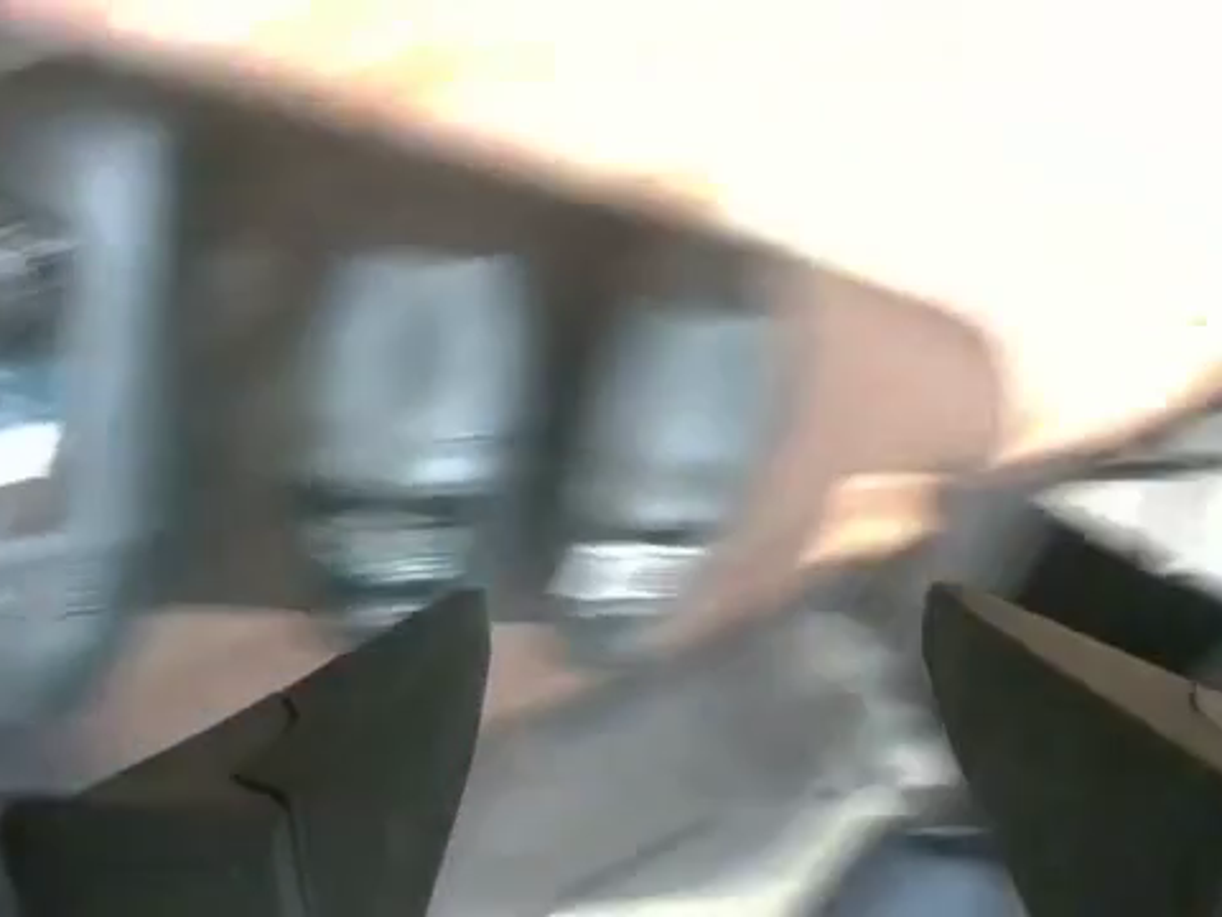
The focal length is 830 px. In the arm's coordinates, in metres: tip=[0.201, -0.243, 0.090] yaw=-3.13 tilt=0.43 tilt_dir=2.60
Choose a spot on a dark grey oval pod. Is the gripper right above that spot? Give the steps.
Dark grey oval pod: pixel (413, 355)
Going straight down, the gripper lands at: (525, 322)
Offset right in the picture ~ -0.026 m
Offset up in the picture ~ -0.003 m
Picture right, in the arm's axes = (cos(yaw), sin(yaw)) = (cos(-3.13), sin(-3.13)) = (-1.000, -0.012)
Picture up, in the arm's axes = (-sin(yaw), cos(yaw)) = (0.012, -1.000)
Move = offset right * picture right + offset up * picture up = -0.026 * (-1.000, -0.012) + (-0.003) * (0.012, -1.000) = (0.026, 0.003) m
New position = tip + move = (0.201, -0.243) + (0.026, 0.003) = (0.227, -0.240) m
Length of the move = sqrt(0.026**2 + 0.003**2) = 0.026 m
Lined up (within 0.02 m)? 0.026 >= 0.02, so no
